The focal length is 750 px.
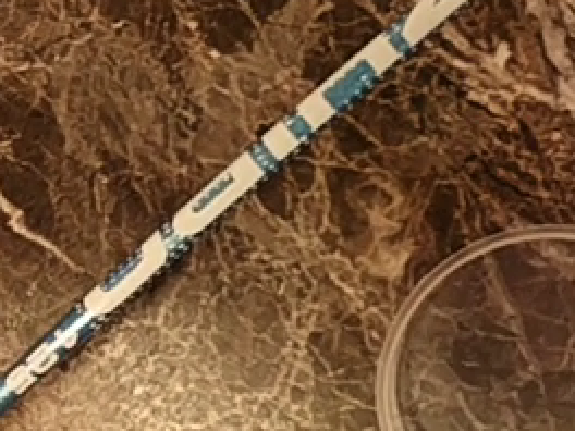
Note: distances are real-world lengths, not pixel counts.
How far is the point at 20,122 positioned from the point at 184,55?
46 mm

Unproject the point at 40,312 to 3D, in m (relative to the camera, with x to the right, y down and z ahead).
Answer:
(-0.060, 0.024, 0.173)

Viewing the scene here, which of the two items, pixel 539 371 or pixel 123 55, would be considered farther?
pixel 123 55

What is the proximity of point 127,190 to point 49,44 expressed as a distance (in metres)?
0.041

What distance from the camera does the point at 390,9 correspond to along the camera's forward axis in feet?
0.490

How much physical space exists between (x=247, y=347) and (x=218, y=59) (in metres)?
0.062

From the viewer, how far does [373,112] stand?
0.495ft

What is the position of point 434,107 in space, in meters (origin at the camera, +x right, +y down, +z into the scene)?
(0.030, -0.022, 0.147)

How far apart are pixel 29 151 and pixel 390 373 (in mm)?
98

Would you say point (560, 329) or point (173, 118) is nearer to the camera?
point (560, 329)

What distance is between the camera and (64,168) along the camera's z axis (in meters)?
0.170

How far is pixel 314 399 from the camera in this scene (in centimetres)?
15.6

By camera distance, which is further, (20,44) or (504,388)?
(20,44)

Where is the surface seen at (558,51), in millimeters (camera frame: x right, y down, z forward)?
(54, -33, 140)

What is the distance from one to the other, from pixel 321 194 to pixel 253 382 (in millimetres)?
43

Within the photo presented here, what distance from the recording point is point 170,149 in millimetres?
163

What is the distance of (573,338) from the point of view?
5.57 inches

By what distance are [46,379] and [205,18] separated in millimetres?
93

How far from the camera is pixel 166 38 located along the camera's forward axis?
0.163m

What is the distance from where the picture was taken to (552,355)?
0.143 meters

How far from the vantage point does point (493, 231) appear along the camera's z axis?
0.145 m
